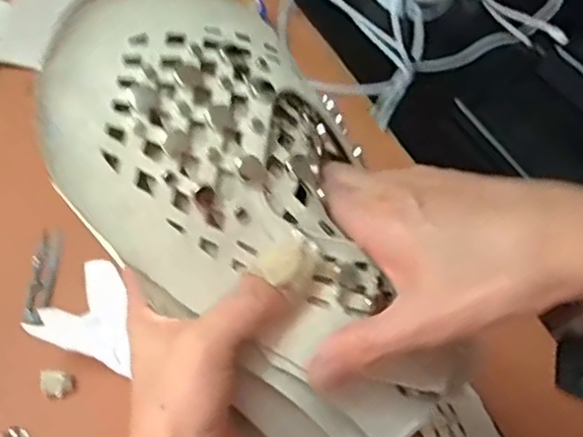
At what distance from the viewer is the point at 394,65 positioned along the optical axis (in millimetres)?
860

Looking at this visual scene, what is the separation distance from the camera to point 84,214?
251 millimetres

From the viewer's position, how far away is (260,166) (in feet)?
0.893

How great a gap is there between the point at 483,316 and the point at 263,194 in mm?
103

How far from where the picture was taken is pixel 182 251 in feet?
0.875

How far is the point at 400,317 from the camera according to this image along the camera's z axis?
27.4 centimetres

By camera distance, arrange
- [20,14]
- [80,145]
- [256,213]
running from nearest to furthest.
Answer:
[80,145] < [256,213] < [20,14]

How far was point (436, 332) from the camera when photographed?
273 mm

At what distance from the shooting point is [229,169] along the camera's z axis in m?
0.267

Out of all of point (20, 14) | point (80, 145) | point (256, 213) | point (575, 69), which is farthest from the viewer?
point (575, 69)

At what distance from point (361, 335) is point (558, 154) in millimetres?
722

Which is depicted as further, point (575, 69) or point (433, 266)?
point (575, 69)

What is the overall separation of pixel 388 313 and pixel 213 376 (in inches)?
3.14

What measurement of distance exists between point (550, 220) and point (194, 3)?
0.604ft

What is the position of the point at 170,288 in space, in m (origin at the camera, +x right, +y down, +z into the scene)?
(-0.054, 0.031, 0.268)

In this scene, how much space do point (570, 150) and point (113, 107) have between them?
2.549 feet

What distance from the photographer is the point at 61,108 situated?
247mm

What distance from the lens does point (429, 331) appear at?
0.273m

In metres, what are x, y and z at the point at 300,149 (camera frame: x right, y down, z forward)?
(0.002, -0.031, 0.288)

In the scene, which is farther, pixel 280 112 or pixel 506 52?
pixel 506 52

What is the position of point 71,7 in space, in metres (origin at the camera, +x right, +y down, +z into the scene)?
(-0.264, -0.253, 0.713)

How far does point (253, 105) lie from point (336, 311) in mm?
100

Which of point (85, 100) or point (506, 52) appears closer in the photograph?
point (85, 100)
